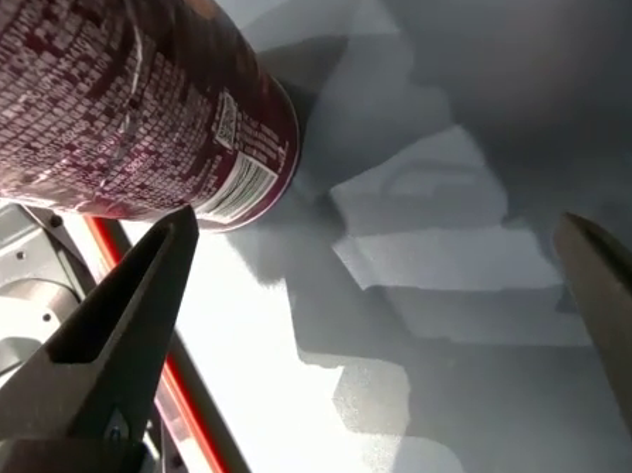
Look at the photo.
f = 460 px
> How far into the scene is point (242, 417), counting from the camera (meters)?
0.182 m.
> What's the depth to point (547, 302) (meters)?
0.162 m.
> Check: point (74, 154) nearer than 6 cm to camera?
No.
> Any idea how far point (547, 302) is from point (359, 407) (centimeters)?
7.9 cm.
